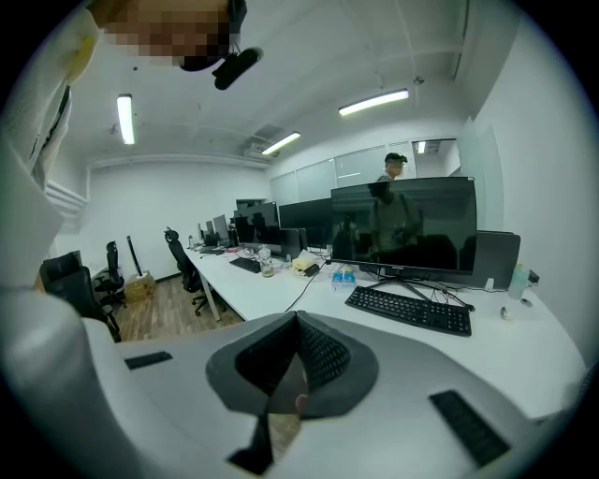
Which lies at a shorter distance from the camera: the spot at pixel (332, 170) or the spot at pixel (370, 143)? Format: JSON
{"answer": "spot at pixel (370, 143)"}
what depth is the spot at pixel (301, 181) at
[feet] Format: JSON
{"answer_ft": 11.9}
Can you tell me which is farther away, the spot at pixel (194, 170) or the spot at pixel (282, 166)? Format: JSON
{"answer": "spot at pixel (282, 166)"}
